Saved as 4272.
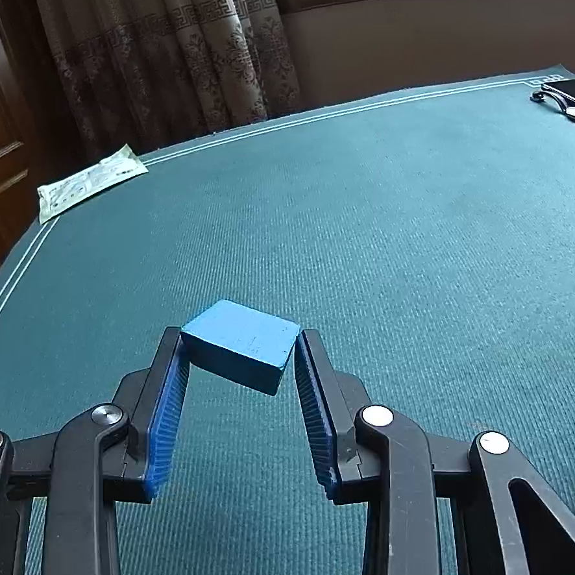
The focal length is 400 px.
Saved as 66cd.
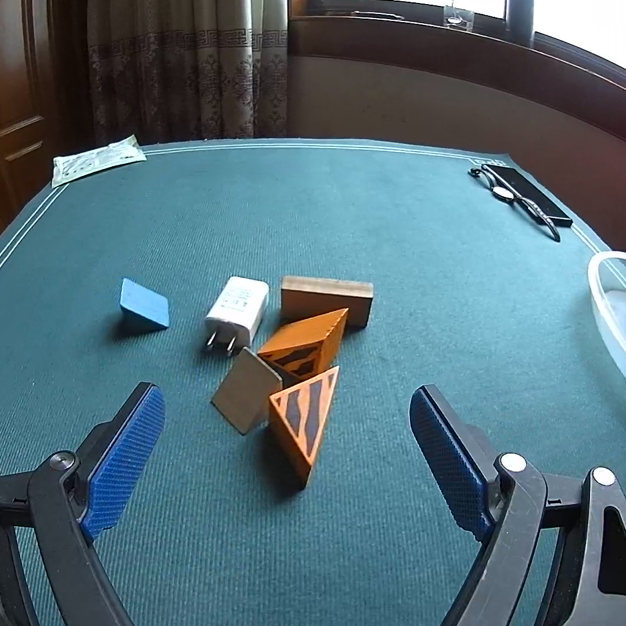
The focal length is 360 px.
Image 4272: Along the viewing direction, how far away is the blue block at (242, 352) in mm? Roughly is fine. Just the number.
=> 102
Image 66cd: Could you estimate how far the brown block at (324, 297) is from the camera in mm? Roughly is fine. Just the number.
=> 227
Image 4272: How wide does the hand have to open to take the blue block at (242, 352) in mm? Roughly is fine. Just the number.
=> 30
